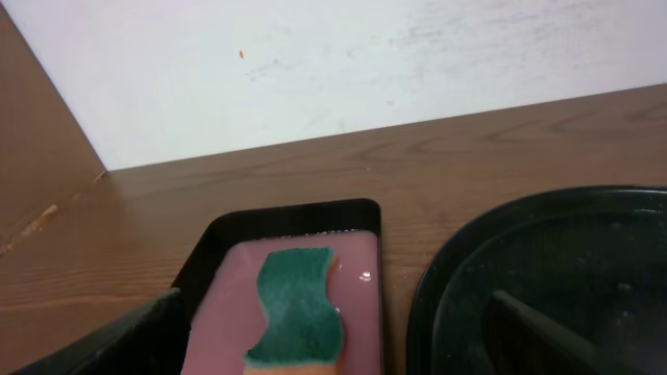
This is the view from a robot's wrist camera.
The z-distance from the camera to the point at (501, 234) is 32.0 centimeters.
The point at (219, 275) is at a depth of 35.5 centimeters.
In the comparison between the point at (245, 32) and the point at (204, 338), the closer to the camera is the point at (204, 338).
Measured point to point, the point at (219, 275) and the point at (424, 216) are 23.0 centimeters apart.
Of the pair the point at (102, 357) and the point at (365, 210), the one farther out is the point at (365, 210).
